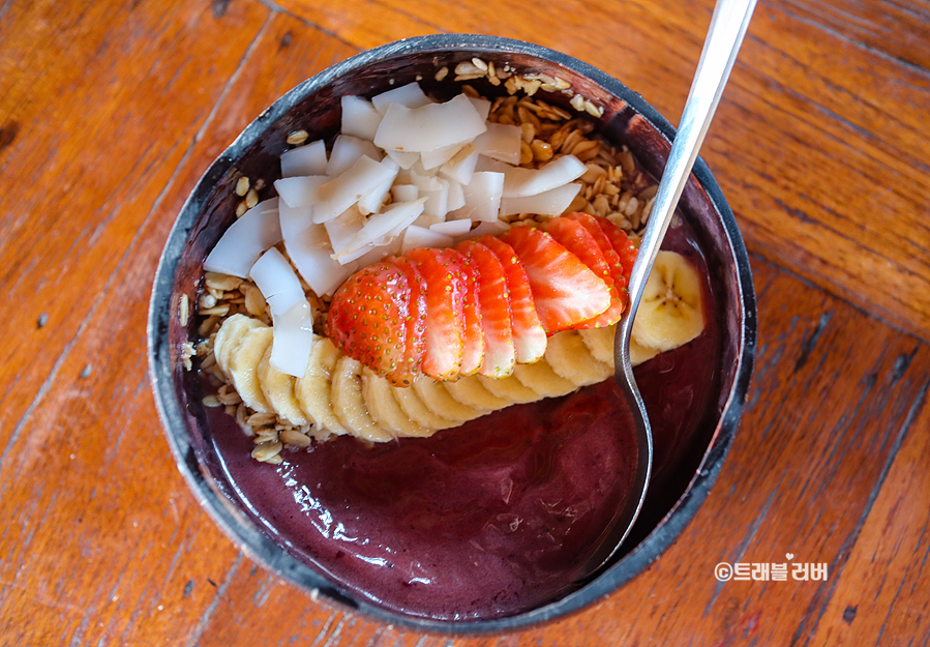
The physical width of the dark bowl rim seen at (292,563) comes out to 127 mm.
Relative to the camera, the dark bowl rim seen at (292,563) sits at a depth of 172 mm.
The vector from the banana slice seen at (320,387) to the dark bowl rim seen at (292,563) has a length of 42 mm.
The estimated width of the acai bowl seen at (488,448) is 138 mm.
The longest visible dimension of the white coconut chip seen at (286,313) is 31 mm.
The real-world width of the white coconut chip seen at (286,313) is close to 9 mm.
